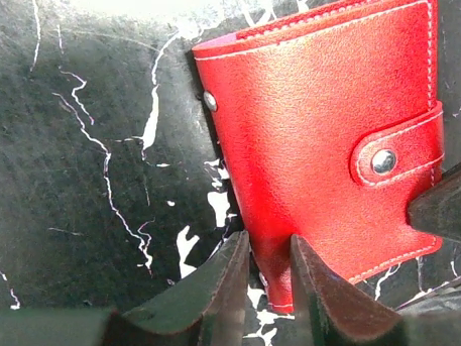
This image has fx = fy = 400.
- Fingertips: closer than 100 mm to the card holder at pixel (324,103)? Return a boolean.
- true
